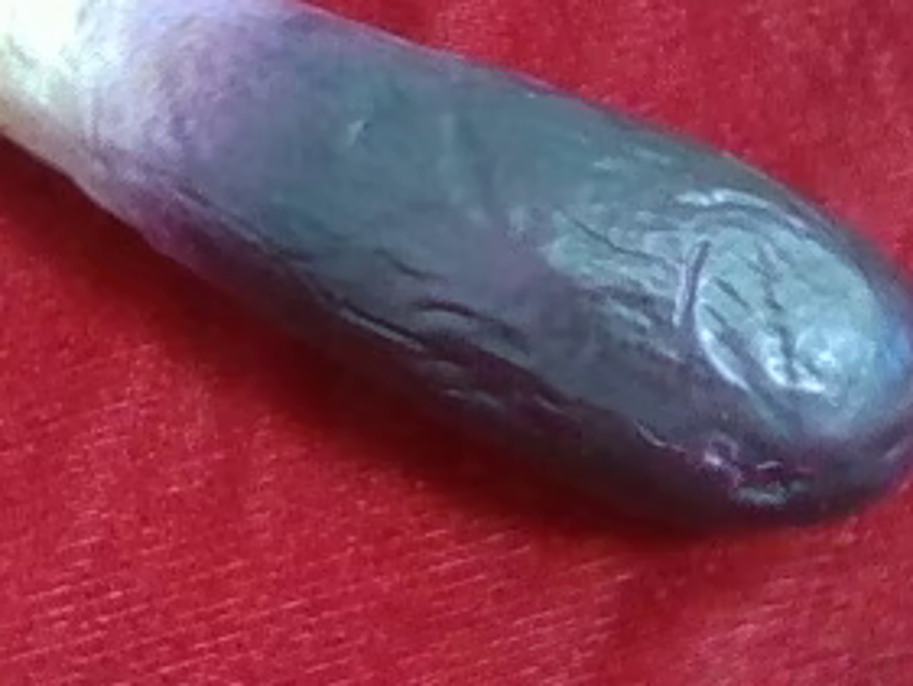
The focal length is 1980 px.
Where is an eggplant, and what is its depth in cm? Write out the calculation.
Position in the image: (612, 297)
Edges: (316, 339), (457, 57)
Size in pixels = √((457 - 316)² + (339 - 57)²) = 315 px
True size ≈ 3.7 cm
Depth = focal length · true size / size in pixels = 1980 · 3.7 / 315 = 23.3 cm
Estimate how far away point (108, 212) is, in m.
0.274
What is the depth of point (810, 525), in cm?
25.2
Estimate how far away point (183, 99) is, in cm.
23.9
